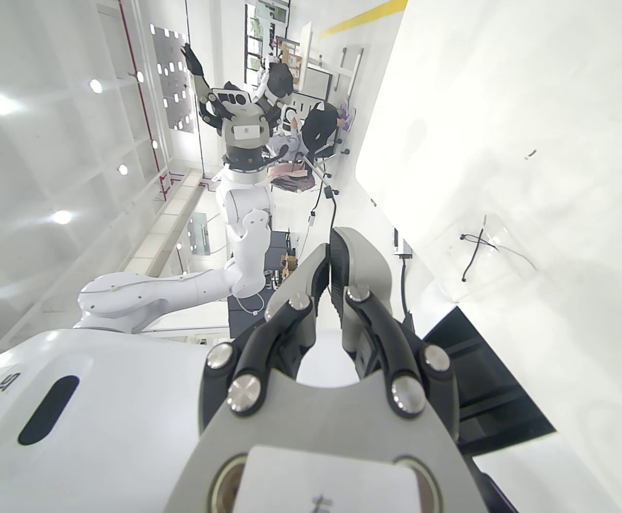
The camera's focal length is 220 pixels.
Input: Verify: the spot at (364, 283) has smaller depth from the camera than the spot at (153, 249).
a. No b. Yes
Output: b
Input: For my depth test, please say which of the spot at (169, 78) and the spot at (304, 399) is the farther object.
a. the spot at (169, 78) b. the spot at (304, 399)
Output: a
Input: Is the distance from the camera to the spot at (534, 480) smaller than the distance from the camera to the spot at (488, 138)?
a. Yes b. No
Output: b
Input: Along the viewing direction, how far away is the spot at (172, 118)?
a. 564 centimetres b. 312 centimetres
Output: a
Input: How far is the spot at (172, 118) from the spot at (534, 480)?
a. 485 centimetres b. 302 centimetres c. 780 centimetres d. 1256 centimetres
Output: c
Input: Now find how far the spot at (304, 399) is from the spot at (169, 78).
a. 762 centimetres b. 1453 centimetres c. 399 centimetres d. 2774 centimetres
Output: a
